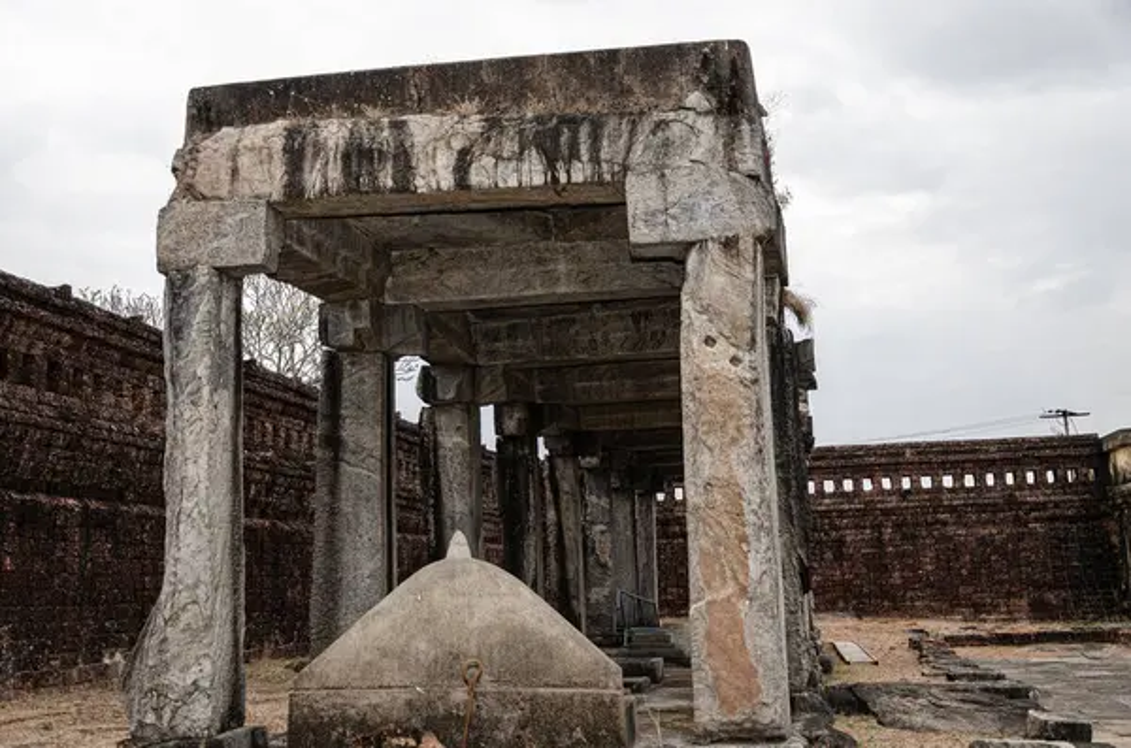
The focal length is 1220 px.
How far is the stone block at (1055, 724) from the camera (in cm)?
722.9
